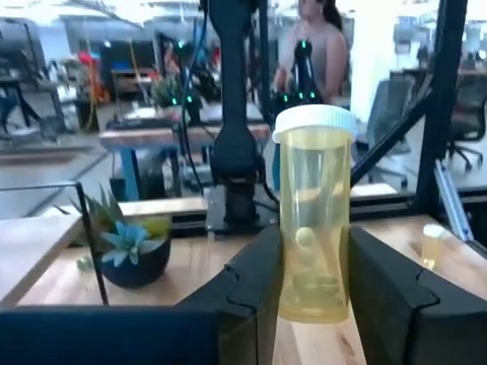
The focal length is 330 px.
**Alignment to the pale yellow bottle at 314,135, two components please: lateral and vertical. (in millimetres)**
Aligning the claw with the pale yellow bottle at 314,135 in the gripper frame takes 2 mm to the left and 35 mm up.

**How much space is there between your fingertips and the potted plant at 131,239? (in millimetres)**
The straight-line distance between the gripper tips and the potted plant at 131,239 is 366 mm.

**What's the distance from my viewpoint to the pale yellow bottle at 314,135? (in millimetres)**
By my estimate, the pale yellow bottle at 314,135 is 101 mm from the camera.

